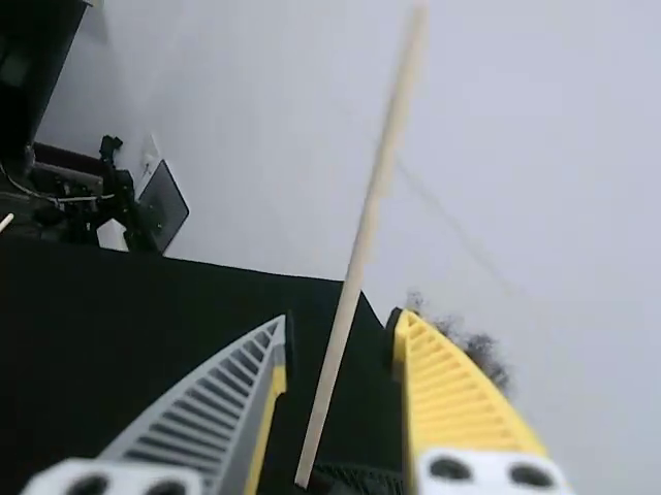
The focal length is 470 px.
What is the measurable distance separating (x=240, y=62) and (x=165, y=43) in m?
0.48

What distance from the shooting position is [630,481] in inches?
23.88

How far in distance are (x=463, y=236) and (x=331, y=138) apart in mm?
397

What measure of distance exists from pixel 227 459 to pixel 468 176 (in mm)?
799

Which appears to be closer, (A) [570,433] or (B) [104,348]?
(B) [104,348]

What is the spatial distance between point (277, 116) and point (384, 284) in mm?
538

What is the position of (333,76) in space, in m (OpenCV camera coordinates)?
(0.032, -0.375, 1.066)

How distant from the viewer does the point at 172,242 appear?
1.49m

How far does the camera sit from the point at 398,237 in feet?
2.97

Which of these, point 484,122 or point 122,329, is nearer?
point 122,329

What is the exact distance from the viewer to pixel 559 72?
2.372 ft

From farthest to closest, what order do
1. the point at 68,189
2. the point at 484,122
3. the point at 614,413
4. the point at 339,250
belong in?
the point at 68,189 → the point at 339,250 → the point at 484,122 → the point at 614,413

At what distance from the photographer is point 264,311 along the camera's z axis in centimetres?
70.1

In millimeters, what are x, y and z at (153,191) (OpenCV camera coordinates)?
(-568, -173, 1612)

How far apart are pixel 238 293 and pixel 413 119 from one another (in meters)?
0.48

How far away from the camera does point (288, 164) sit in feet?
3.74

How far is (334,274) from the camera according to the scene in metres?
1.01

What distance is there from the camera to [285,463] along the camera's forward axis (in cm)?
51.4

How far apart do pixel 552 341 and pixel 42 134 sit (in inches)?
71.28

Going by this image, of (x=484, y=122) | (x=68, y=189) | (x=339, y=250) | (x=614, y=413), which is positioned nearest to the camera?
(x=614, y=413)

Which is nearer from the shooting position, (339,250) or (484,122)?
(484,122)

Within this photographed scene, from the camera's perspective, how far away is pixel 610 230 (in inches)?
25.70

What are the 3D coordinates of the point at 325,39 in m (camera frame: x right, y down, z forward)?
(0.016, -0.469, 1.091)
